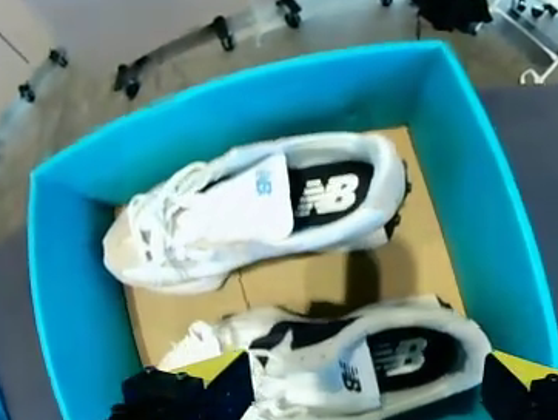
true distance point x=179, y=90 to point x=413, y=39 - 108 centimeters.
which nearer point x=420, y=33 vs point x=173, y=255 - Point x=173, y=255.
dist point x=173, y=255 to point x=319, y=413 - 16 centimeters.
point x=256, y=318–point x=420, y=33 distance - 152 centimeters.
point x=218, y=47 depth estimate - 140 centimeters.
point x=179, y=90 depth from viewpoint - 136 centimeters.
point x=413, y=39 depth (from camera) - 126 centimeters.
